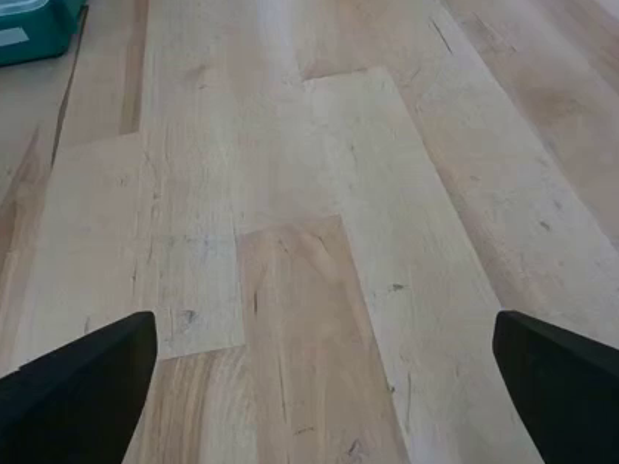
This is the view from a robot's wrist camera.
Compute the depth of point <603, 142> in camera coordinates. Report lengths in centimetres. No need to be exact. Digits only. 20
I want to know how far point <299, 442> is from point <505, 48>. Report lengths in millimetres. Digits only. 217
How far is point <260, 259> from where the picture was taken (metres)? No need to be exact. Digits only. 0.18
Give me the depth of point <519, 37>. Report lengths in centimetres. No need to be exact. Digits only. 25
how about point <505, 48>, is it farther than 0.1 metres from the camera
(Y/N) Y
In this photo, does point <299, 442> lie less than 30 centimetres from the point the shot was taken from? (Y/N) Y
